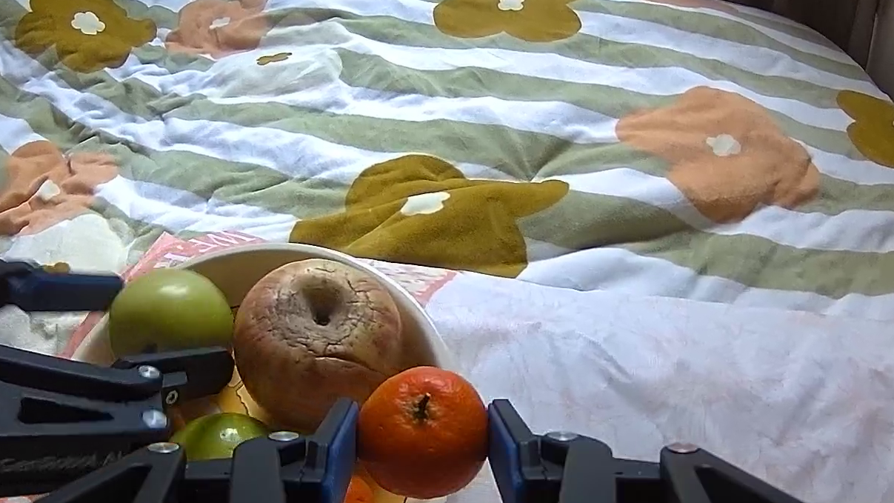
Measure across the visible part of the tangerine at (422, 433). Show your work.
Physical size ≈ 3.4 cm
Endpoints: (422, 367), (422, 498)
Size in the image = 498 − 367 = 131 px
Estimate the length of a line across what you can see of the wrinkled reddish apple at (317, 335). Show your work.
Physical size ≈ 7.0 cm
Endpoints: (241, 377), (391, 296)
Size in the image = √((391 − 241)² + (377 − 296)²) = 170 px
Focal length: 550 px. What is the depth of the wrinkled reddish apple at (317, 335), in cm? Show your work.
Depth = focal length × physical size / size in the image = 550 × 7.0 / 170 = 22.6 cm
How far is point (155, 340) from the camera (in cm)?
20.1
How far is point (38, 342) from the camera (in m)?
0.529
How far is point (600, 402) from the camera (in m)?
0.246
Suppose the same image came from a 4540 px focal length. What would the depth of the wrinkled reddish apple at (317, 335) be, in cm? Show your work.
Depth = focal length × physical size / size in the image = 4540 × 7.0 / 170 = 186.9 cm
